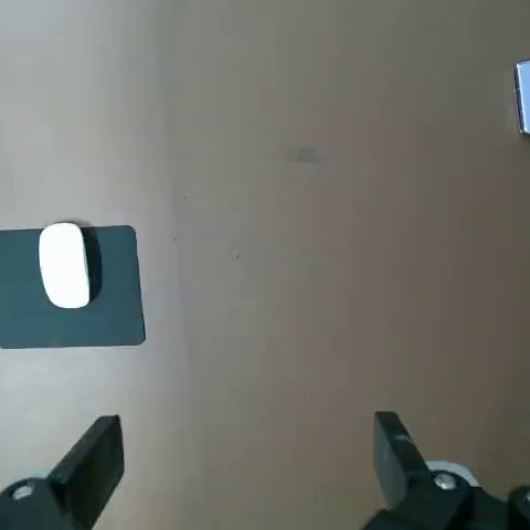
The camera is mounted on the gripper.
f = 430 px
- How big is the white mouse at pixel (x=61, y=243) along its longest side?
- Around 112 millimetres long.
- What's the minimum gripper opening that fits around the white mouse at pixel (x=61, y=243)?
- Probably around 65 millimetres.
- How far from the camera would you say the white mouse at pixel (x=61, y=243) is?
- It's 553 millimetres away.
